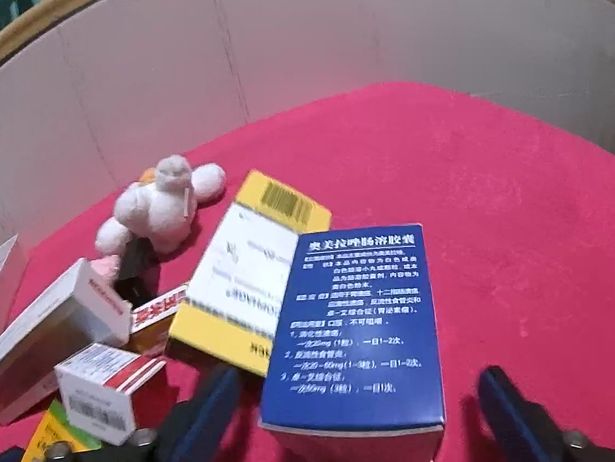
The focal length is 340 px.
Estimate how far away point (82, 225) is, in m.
0.30
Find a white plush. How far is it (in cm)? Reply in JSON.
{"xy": [158, 210], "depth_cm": 19.6}
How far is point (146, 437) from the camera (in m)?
0.07
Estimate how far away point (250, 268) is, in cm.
14.5
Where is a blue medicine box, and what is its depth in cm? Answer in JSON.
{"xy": [352, 392], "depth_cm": 8.7}
